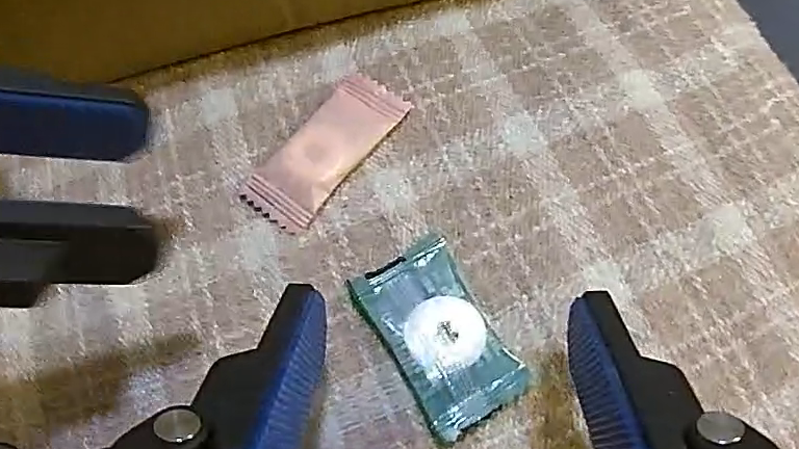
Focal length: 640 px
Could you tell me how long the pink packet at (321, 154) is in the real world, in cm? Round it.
5
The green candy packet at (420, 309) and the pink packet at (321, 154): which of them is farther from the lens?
pink packet
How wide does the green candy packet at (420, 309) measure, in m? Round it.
0.02
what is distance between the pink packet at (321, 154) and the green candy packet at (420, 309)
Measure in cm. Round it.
5
